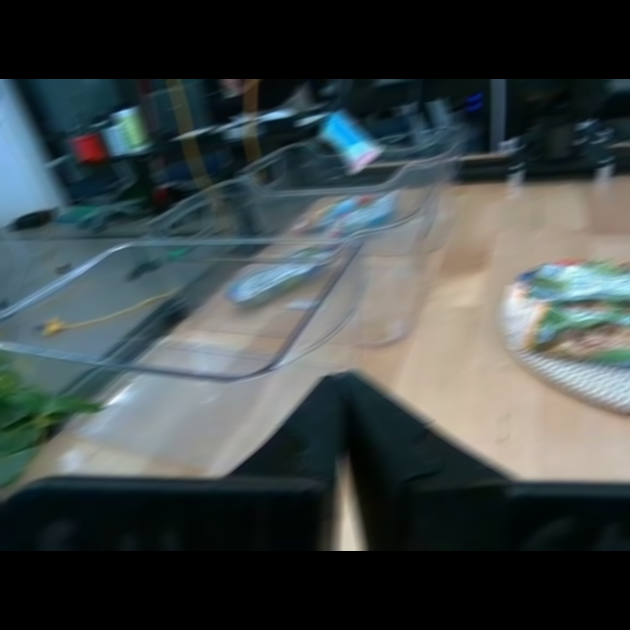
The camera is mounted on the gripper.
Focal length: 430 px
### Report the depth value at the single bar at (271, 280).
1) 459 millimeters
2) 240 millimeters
1)

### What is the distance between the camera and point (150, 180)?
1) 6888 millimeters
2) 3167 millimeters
2)

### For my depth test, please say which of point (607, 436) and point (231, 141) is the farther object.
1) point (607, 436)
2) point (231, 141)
2)

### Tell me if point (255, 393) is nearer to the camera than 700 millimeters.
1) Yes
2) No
1)

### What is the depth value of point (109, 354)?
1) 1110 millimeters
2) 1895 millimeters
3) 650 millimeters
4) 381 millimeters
4)

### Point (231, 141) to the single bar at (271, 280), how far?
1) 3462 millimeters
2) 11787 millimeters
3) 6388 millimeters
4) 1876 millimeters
4)

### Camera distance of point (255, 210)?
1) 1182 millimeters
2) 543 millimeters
2)

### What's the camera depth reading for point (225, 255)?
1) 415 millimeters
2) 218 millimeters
1)

